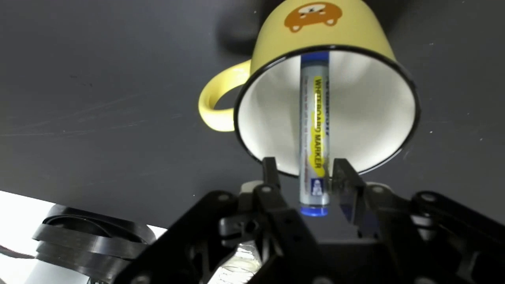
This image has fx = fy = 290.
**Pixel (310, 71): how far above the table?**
It's 6.1 centimetres up.

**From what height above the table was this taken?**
The camera is at 20.1 centimetres.

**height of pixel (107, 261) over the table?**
It's 4.9 centimetres up.

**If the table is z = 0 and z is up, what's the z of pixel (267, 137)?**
Its height is 7.9 centimetres.

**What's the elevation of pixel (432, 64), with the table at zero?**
Its height is 0.0 centimetres.

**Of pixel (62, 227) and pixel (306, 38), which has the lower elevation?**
Pixel (62, 227) is lower.

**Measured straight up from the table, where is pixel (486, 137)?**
It's 0.0 centimetres up.

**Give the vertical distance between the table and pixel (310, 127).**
Its height is 8.4 centimetres.

